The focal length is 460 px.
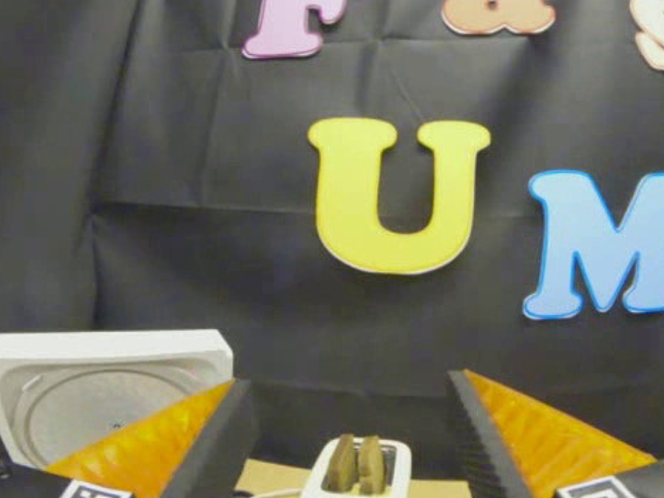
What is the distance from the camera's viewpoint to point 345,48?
870 millimetres

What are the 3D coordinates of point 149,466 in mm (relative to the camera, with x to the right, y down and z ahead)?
(-47, 67, 100)

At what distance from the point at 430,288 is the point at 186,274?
0.50m

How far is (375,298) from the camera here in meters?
0.86

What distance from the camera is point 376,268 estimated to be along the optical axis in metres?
0.86

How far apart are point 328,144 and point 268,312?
0.40 metres

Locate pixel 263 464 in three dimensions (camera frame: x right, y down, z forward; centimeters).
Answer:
(-15.1, 54.5, 88.8)

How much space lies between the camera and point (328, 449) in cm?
66.0

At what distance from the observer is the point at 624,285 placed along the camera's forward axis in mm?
761

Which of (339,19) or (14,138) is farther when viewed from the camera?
(339,19)

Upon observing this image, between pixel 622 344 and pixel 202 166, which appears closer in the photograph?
pixel 622 344

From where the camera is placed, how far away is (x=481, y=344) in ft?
2.70

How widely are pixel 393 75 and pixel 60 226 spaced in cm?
80.3

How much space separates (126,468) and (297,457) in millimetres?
925

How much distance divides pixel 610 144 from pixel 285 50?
2.392 feet

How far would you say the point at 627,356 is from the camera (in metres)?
0.75

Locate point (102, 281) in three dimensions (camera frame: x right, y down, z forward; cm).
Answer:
(-53.0, 10.2, 95.9)

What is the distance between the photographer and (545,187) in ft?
2.59

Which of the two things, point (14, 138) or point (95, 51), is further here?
point (95, 51)

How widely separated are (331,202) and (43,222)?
24.06 inches

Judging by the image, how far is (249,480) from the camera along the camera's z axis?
2.676 ft
